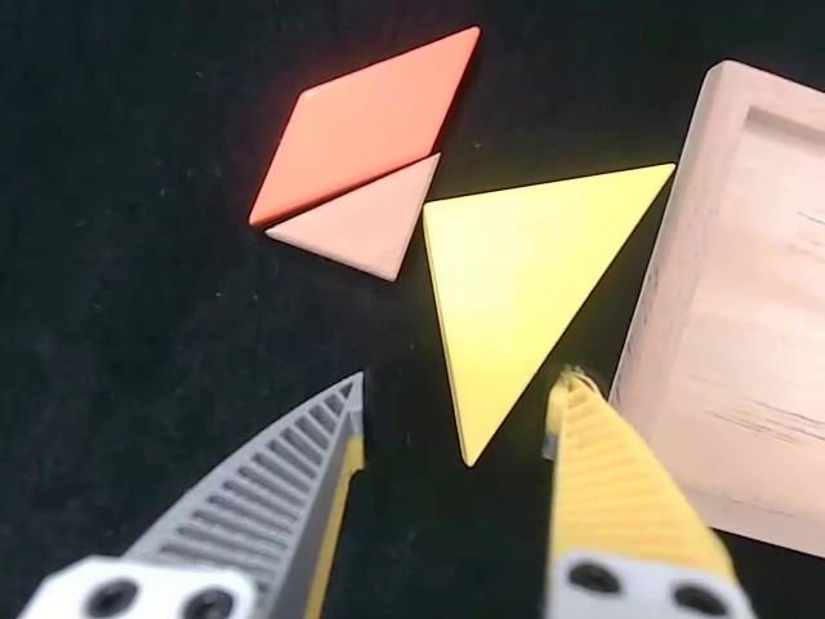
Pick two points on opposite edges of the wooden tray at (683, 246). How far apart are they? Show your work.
True size ≈ 12.2 cm
Edge pixels: (718, 65), (718, 528)
Apparent size = 528 − 65 = 463 px
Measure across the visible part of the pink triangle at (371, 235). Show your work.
True size ≈ 2.3 cm
Edge pixels: (352, 192), (391, 279)
Apparent size = √((391 − 352)² + (279 − 192)²) = 95 px
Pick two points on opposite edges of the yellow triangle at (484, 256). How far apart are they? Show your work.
True size ≈ 4.6 cm
Edge pixels: (423, 214), (573, 316)
Apparent size = √((573 − 423)² + (316 − 214)²) = 181 px
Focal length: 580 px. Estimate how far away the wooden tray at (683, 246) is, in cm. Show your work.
Depth = focal length × true size / apparent size = 580 × 12.2 / 463 = 15.3 cm
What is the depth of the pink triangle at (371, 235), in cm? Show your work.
Depth = focal length × true size / apparent size = 580 × 2.3 / 95 = 14.0 cm
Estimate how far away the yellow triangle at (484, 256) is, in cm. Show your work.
Depth = focal length × true size / apparent size = 580 × 4.6 / 181 = 14.7 cm
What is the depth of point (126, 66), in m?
0.146
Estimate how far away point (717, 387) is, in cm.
15.9
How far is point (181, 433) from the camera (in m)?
0.149
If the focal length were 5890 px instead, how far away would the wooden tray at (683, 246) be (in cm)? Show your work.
Depth = focal length × true size / apparent size = 5890 × 12.2 / 463 = 155.2 cm
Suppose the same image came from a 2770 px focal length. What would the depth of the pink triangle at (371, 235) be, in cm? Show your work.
Depth = focal length × true size / apparent size = 2770 × 2.3 / 95 = 67.1 cm
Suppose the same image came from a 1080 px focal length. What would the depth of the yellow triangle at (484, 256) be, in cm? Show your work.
Depth = focal length × true size / apparent size = 1080 × 4.6 / 181 = 27.4 cm
